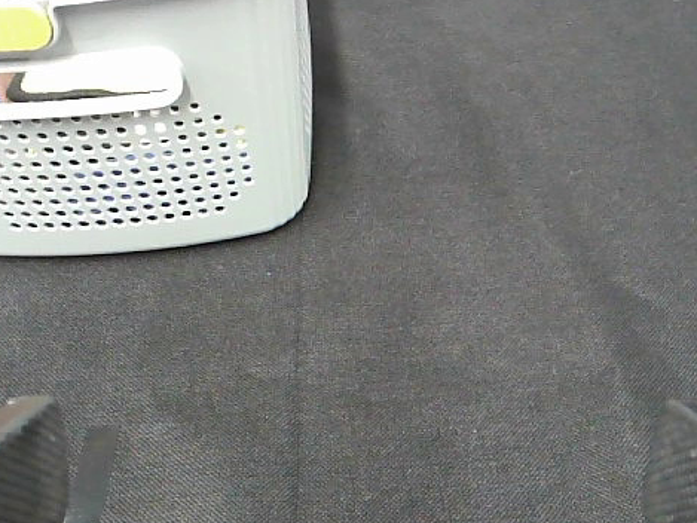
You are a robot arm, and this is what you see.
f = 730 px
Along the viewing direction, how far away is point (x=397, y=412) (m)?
0.379
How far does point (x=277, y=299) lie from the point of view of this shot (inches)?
16.9
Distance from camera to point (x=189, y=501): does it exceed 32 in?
No.
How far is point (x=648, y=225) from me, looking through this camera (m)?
0.454
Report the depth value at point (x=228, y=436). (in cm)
37.5
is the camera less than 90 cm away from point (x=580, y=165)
Yes.
